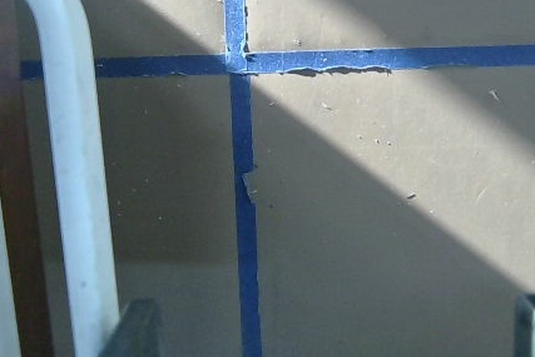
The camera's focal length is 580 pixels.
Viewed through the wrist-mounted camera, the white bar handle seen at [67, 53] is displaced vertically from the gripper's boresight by 70mm up.
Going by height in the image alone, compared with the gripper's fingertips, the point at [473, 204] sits higher.
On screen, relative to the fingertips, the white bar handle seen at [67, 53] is higher.
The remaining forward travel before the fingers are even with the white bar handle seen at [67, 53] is 6mm.
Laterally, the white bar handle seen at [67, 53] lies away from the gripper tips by 73mm to the left.
